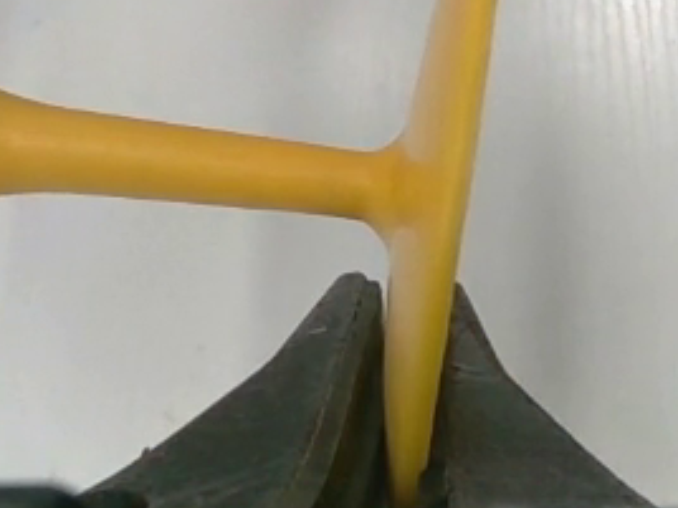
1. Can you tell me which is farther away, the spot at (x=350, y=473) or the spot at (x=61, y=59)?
The spot at (x=61, y=59).
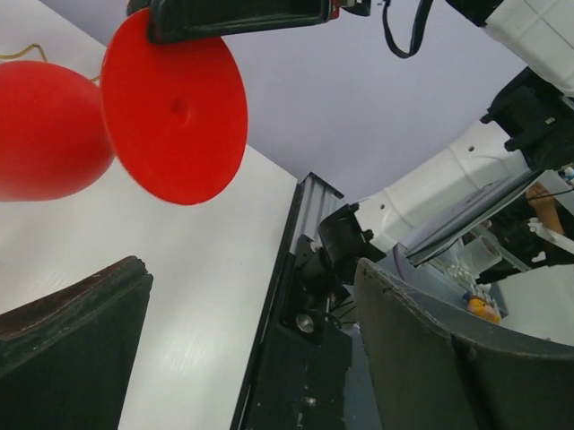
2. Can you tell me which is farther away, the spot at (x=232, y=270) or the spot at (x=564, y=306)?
The spot at (x=564, y=306).
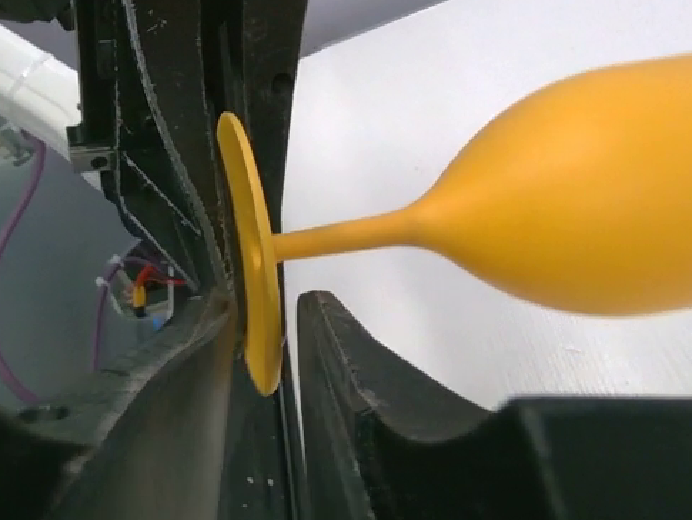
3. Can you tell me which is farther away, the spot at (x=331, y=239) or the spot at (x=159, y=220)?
The spot at (x=159, y=220).
